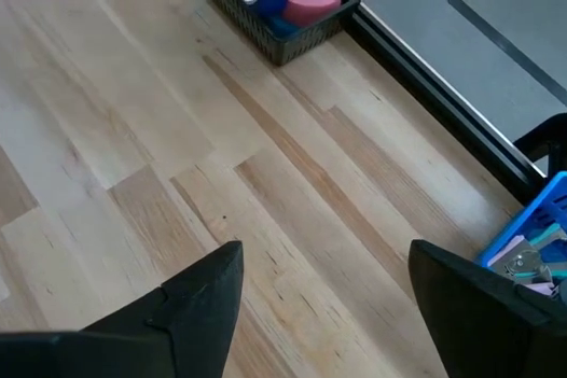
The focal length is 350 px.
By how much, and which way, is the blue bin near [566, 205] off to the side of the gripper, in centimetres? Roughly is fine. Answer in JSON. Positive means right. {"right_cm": 20}
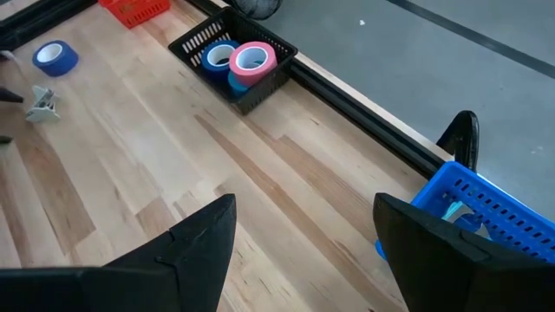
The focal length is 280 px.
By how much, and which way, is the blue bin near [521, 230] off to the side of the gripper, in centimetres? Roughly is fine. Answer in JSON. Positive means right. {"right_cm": 20}
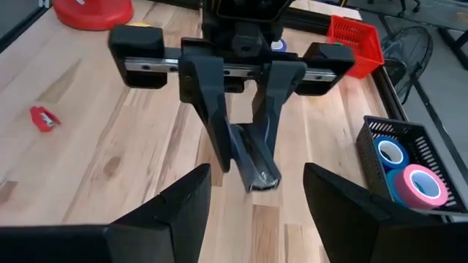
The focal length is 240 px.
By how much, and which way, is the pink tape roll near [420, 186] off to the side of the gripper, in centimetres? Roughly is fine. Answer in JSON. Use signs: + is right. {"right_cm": 25}
